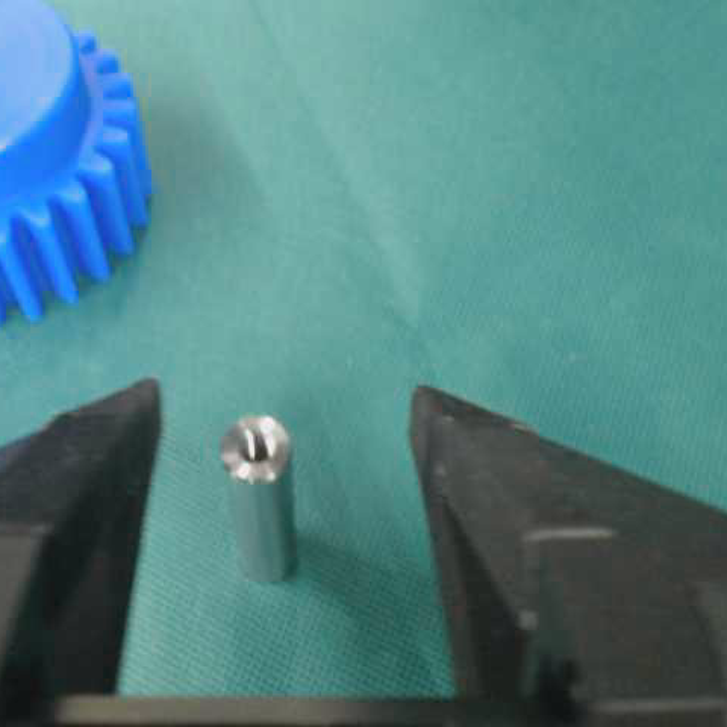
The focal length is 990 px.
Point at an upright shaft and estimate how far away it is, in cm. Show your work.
Position in the image: (258, 497)
Edge pixels: (231, 500), (293, 497)
Span in the image = √((293 - 231)² + (500 - 497)²) = 62 px
Physical span ≈ 1.1 cm
Distance = focal length · physical span / span in the image = 990 · 1.1 / 62 = 17.6 cm
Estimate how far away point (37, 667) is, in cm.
9.8
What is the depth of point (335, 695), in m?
0.18
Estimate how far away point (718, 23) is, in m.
0.28
